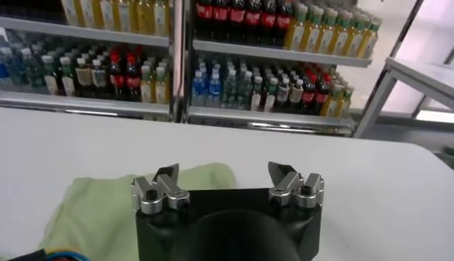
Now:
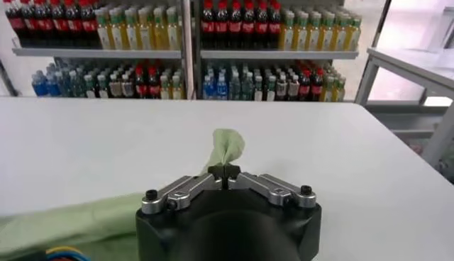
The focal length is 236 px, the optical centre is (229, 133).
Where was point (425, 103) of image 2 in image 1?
[418, 117]
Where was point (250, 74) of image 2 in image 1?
[249, 74]
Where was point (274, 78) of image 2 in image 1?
[276, 81]
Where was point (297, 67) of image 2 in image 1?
[301, 69]
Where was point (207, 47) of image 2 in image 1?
[201, 36]
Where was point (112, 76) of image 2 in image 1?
[80, 61]
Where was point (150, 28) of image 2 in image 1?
[131, 5]
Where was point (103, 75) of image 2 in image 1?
[68, 58]
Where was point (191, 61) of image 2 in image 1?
[180, 52]
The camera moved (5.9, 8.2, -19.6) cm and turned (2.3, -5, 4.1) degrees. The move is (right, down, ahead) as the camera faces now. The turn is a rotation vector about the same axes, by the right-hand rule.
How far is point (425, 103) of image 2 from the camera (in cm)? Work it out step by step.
Same point in image 1: (418, 117)
Lens distortion: small
With the camera's turn undone = (418, 117) rotated by (-2.3, 5, -4.1) degrees = (452, 110)
Parallax in x = 452 − 425 = 27 px
Pixels from centre = 452 − 229 = 223 px
Depth = (focal length × move right − pixels from centre × move ahead) / parallax = (236 × 5.9 − 223 × (-19.6)) / 27 = (1392.4 − (-4370.8)) / 27 = 5763.2 / 27 = 213.5 cm
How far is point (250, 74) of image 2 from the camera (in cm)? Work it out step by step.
Same point in image 1: (249, 74)
Lens distortion: small
With the camera's turn undone = (249, 74) rotated by (-2.3, 5, -4.1) degrees = (266, 81)
Parallax in x = 266 − 250 = 16 px
Pixels from centre = 266 − 229 = 37 px
Depth = (focal length × move right − pixels from centre × move ahead) / parallax = (236 × 5.9 − 37 × (-19.6)) / 16 = (1392.4 − (-725.2)) / 16 = 2117.6 / 16 = 132.3 cm
